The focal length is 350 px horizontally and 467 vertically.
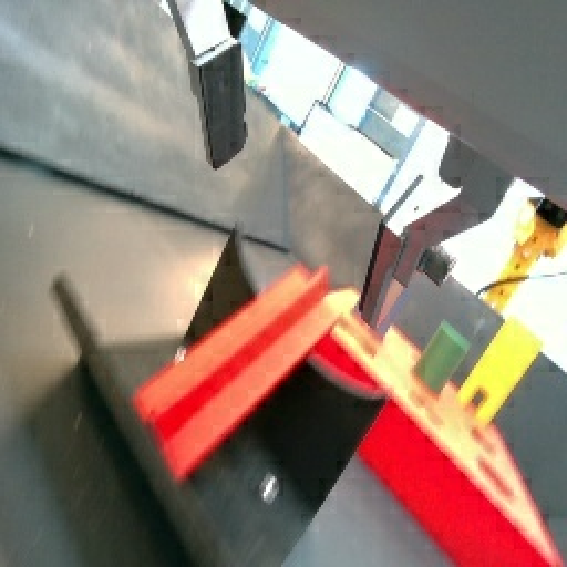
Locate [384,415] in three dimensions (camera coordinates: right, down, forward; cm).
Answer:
(8.6, 7.9, 27.5)

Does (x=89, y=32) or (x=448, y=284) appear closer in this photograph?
(x=89, y=32)

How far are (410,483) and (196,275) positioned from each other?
229 millimetres

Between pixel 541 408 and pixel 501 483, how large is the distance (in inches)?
10.54

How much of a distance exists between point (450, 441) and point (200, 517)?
24.0 centimetres

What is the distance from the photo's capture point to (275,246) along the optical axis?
62.4 cm

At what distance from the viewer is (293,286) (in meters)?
0.188

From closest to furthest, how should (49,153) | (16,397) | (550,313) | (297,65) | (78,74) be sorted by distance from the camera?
(16,397) → (49,153) → (78,74) → (550,313) → (297,65)

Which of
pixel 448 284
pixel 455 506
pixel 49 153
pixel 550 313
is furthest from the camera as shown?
pixel 550 313

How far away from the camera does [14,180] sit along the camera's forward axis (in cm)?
25.0

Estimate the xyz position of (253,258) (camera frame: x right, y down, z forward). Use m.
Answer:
(-0.034, -0.027, 0.499)

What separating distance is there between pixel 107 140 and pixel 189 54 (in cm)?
22.3

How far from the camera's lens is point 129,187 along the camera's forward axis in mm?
353

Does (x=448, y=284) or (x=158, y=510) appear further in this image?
(x=448, y=284)

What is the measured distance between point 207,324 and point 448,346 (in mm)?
247

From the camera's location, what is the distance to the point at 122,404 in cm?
12.2

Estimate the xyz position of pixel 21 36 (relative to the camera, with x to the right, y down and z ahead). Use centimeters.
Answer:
(-20.8, -15.1, 27.9)

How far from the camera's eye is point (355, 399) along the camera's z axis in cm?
18.1

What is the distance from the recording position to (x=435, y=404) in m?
0.332

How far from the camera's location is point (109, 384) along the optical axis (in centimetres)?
12.5

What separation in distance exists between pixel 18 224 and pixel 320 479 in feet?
0.720

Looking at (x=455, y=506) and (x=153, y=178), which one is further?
(x=153, y=178)

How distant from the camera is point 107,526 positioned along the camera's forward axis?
0.129 m
